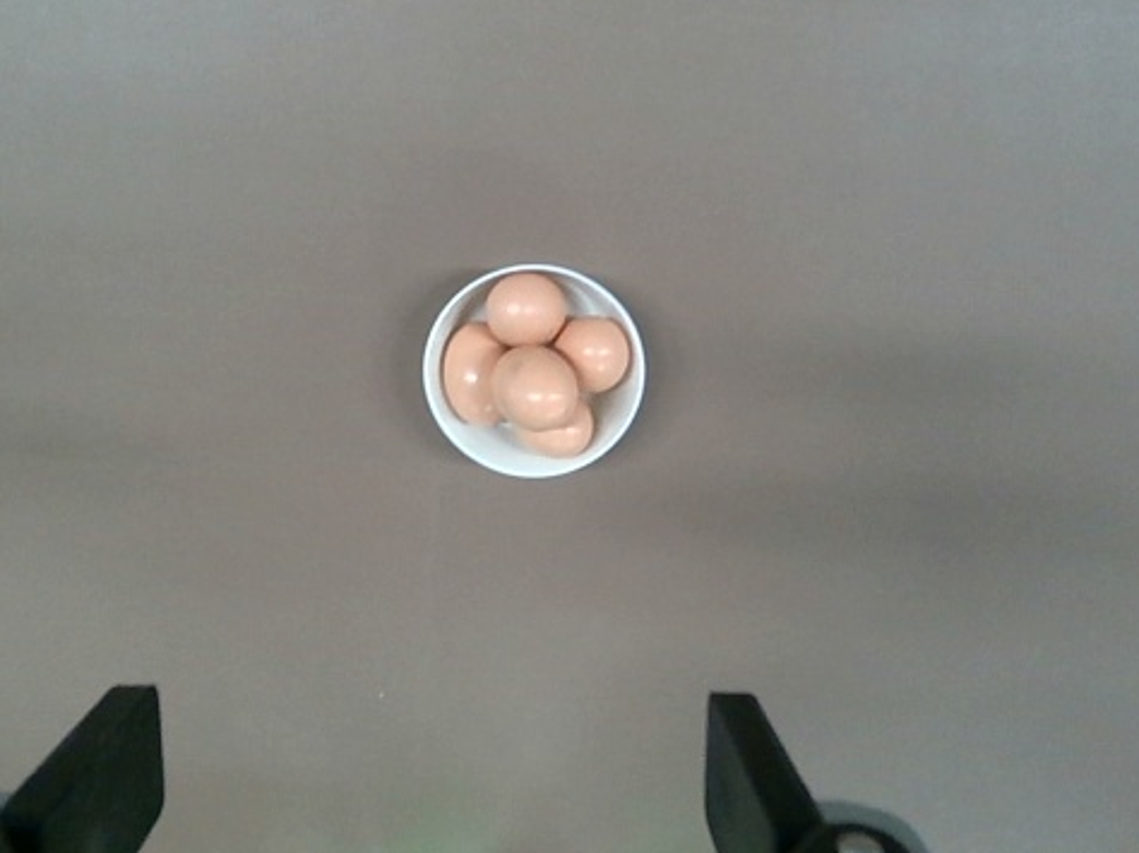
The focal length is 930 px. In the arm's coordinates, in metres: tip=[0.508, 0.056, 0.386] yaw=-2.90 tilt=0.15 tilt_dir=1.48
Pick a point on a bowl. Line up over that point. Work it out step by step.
Bowl: pixel (438, 397)
Where the gripper would land: (506, 325)
Offset right in the image ≈ -0.038 m
Offset up in the image ≈ -0.043 m
Image right, in the arm's axes = (cos(yaw), sin(yaw)) = (cos(-2.90), sin(-2.90)) = (-0.971, -0.239)
Image up, in the arm's axes = (-sin(yaw), cos(yaw)) = (0.239, -0.971)
Move = offset right · image right + offset up · image up = -0.038 · (-0.971, -0.239) + (-0.043) · (0.239, -0.971) = (0.027, 0.051) m
New position = tip + move = (0.508, 0.056) + (0.027, 0.051) = (0.535, 0.107) m
Distance to move = √(0.027² + 0.051²) = 0.058 m
Lined up to begin with (within 0.02 m)? 0.058 ≥ 0.02, so no
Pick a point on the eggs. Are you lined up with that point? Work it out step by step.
Eggs: pixel (537, 378)
Where the gripper would land: (506, 325)
Offset right in the image ≈ 0.016 m
Offset up in the image ≈ -0.024 m
Image right, in the arm's axes = (cos(yaw), sin(yaw)) = (cos(-2.90), sin(-2.90)) = (-0.971, -0.239)
Image up, in the arm's axes = (-sin(yaw), cos(yaw)) = (0.239, -0.971)
Move = offset right · image right + offset up · image up = 0.016 · (-0.971, -0.239) + (-0.024) · (0.239, -0.971) = (-0.021, 0.019) m
New position = tip + move = (0.508, 0.056) + (-0.021, 0.019) = (0.487, 0.075) m
Distance to move = √((-0.021)² + 0.019²) = 0.028 m
Lined up (within 0.02 m)? 0.028 ≥ 0.02, so no
